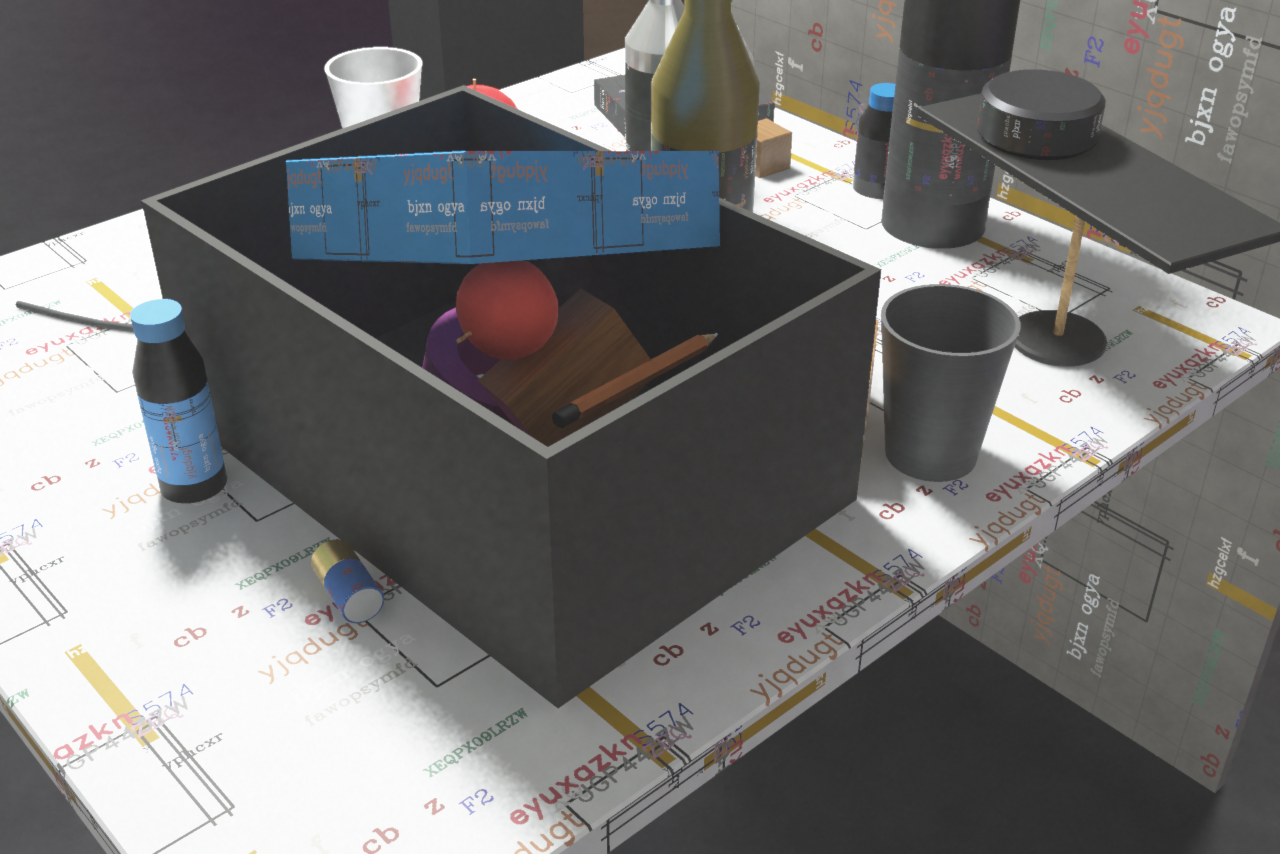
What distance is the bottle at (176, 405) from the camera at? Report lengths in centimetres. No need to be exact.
about 91 cm
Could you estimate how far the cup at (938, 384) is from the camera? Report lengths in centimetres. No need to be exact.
about 92 cm
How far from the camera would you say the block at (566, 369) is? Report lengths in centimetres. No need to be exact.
about 86 cm
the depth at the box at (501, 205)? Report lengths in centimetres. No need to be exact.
about 79 cm
